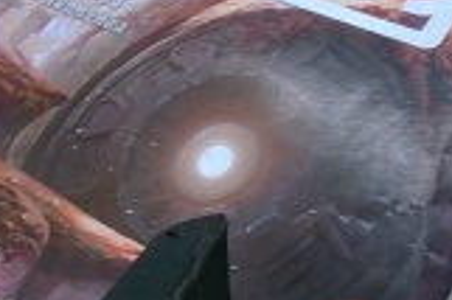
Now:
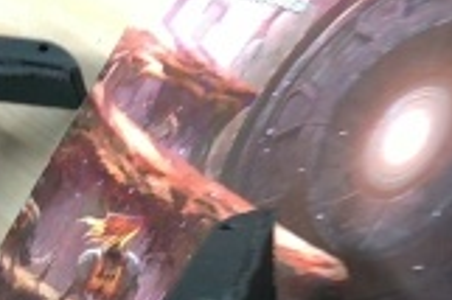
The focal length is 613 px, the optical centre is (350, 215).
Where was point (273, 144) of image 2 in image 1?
[82, 142]
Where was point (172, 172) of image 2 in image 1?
out of view
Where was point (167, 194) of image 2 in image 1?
out of view
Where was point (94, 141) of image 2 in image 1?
out of view
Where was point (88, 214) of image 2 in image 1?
out of view
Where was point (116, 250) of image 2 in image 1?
out of view
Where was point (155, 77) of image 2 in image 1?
out of view
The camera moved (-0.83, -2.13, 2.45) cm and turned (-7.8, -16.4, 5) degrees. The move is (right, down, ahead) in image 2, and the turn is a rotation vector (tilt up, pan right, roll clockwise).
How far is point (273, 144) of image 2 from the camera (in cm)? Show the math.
Match in image 1: (82, 142)
Lens distortion: small
Corrected for the turn = (82, 142) rotated by (7.8, 16.4, -5) degrees = (260, 79)
Disparity in y = 79 - 144 = -65 px
Pixels from centre = 79 - 215 = -136 px
Depth = (focal length * move down - pixels from centre * move ahead) / disparity = (613 * (-2.13) - (-136) * 2.45) / (-65) = (-1305.69 - (-333.2)) / (-65) = -972.49 / (-65) = 15.0 cm
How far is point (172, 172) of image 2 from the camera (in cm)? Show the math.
Match in image 1: out of view, so can't triangulate
Depth ≈ 15.8 cm
